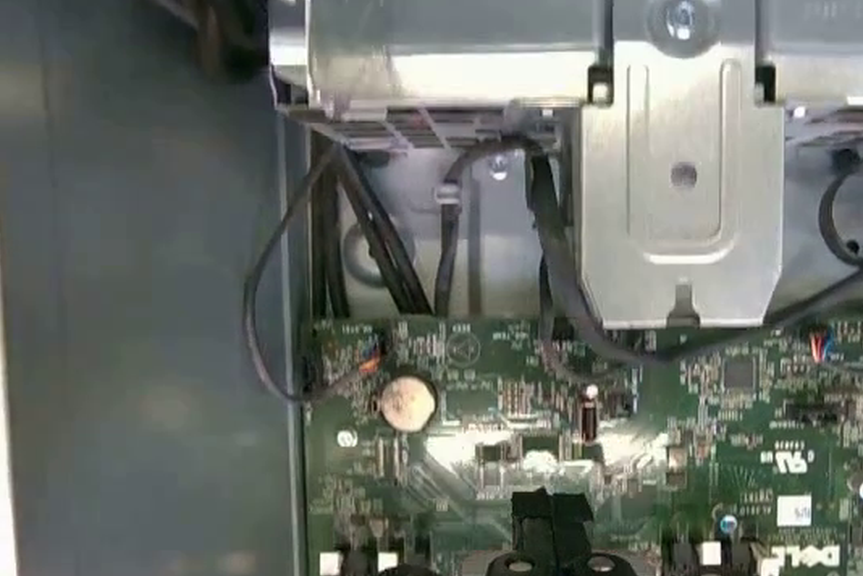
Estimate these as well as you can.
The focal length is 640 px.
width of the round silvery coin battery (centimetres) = 2.1
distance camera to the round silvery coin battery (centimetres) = 23.4
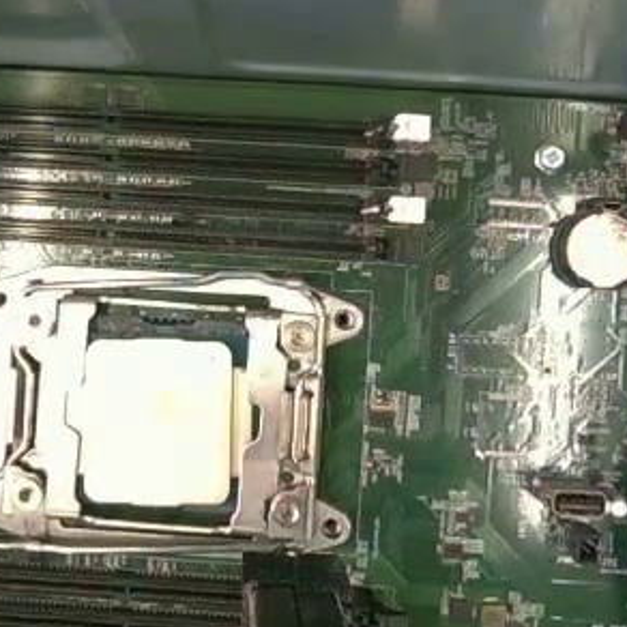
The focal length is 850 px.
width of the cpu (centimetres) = 4.4
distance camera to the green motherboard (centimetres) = 23.1
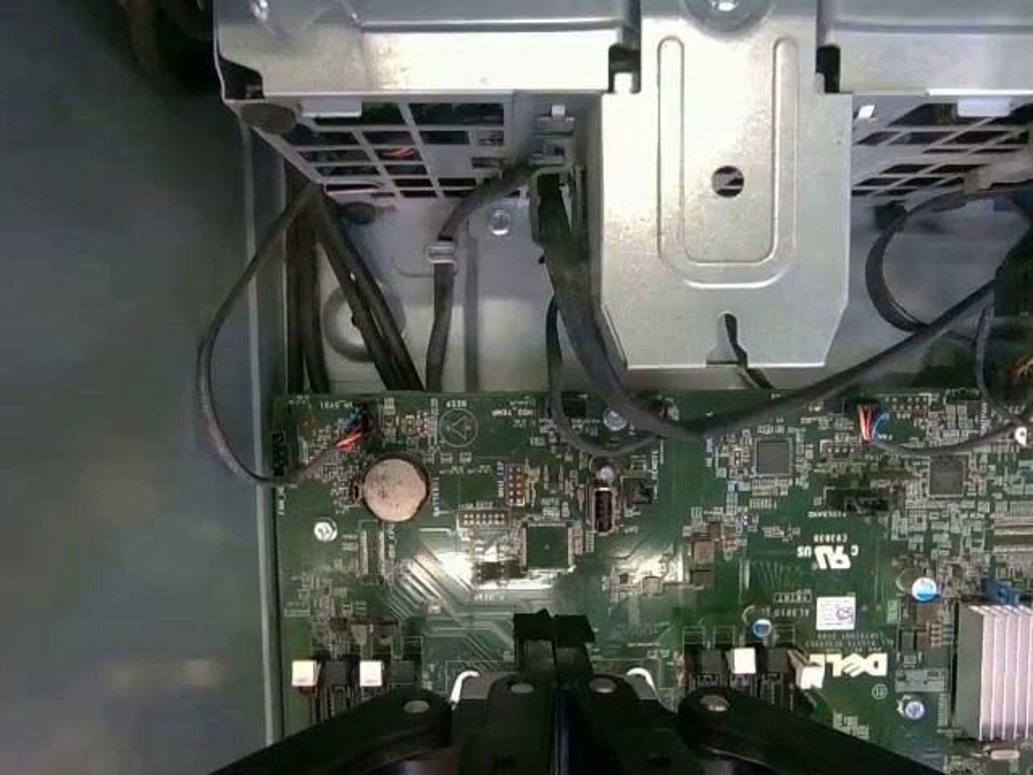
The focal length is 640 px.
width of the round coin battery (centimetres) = 2.2
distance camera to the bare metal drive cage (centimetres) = 12.3
